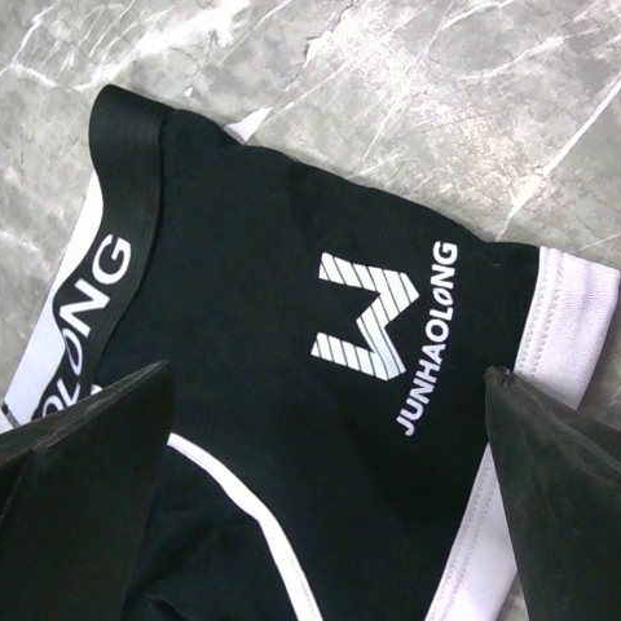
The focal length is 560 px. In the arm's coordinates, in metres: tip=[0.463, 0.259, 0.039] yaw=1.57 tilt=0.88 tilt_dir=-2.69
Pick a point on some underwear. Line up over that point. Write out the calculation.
Underwear: pixel (327, 307)
Where the gripper would land: (357, 366)
Gap right in the image ≈ -0.009 m
Gap up in the image ≈ 0.017 m
Image right, in the arm's axes = (cos(yaw), sin(yaw)) = (cos(1.57), sin(1.57)) = (0.001, 1.000)
Image up, in the arm's axes = (-sin(yaw), cos(yaw)) = (-1.000, 0.001)
Move = gap right × image right + gap up × image up = -0.009 × (0.001, 1.000) + 0.017 × (-1.000, 0.001) = (-0.017, -0.009) m
Target = tip + move = (0.463, 0.259) + (-0.017, -0.009) = (0.446, 0.250) m
Distance to move = √((-0.017)² + (-0.009)²) = 0.019 m
Lined up before the move (within 0.02 m)? 0.019 < 0.02, so yes
